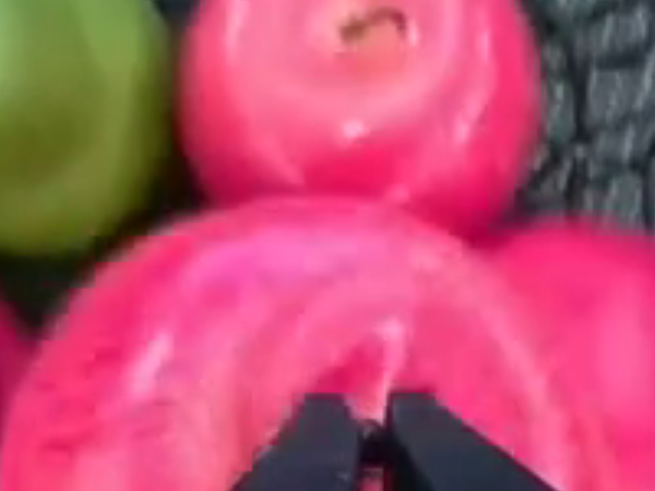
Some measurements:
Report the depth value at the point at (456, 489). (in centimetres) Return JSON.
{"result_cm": 8.2}
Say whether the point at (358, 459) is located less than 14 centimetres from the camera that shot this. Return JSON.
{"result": true}
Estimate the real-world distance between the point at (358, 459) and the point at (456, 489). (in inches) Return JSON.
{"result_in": 0.4}
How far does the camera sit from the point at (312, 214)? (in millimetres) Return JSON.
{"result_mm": 139}
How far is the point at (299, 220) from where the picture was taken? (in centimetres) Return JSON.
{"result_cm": 13.8}
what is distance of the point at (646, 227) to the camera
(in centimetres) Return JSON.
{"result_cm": 29.7}
